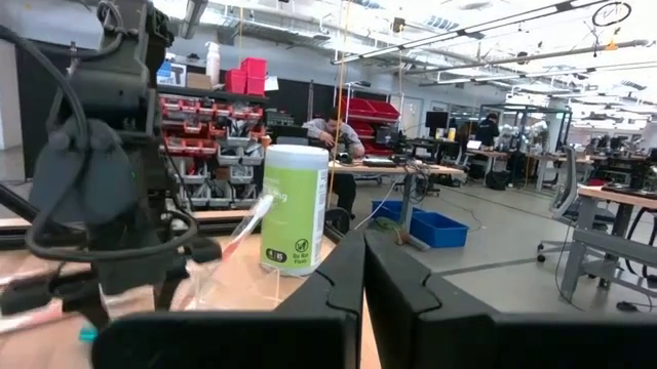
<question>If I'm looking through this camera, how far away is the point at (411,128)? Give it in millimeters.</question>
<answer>5790</answer>
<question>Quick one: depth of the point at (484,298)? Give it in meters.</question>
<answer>2.245</answer>
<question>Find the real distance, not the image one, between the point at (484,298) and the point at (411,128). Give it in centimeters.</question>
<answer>397.8</answer>
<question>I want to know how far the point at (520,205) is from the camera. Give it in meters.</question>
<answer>5.185</answer>
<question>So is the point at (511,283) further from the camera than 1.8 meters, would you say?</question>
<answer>Yes</answer>
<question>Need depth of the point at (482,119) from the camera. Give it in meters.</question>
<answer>5.837</answer>
